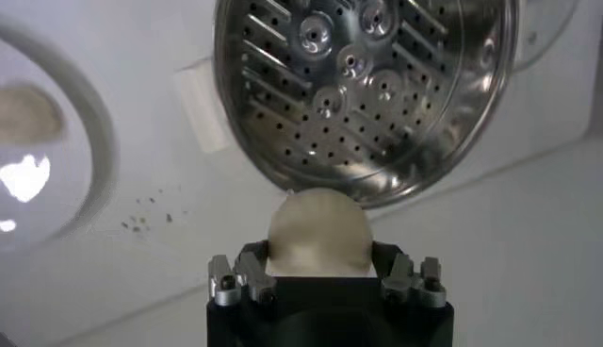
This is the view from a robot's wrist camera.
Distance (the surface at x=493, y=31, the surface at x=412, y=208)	372 mm
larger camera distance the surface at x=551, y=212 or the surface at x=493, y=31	the surface at x=551, y=212
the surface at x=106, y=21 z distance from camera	410 mm
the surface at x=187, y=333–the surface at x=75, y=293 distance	222 mm
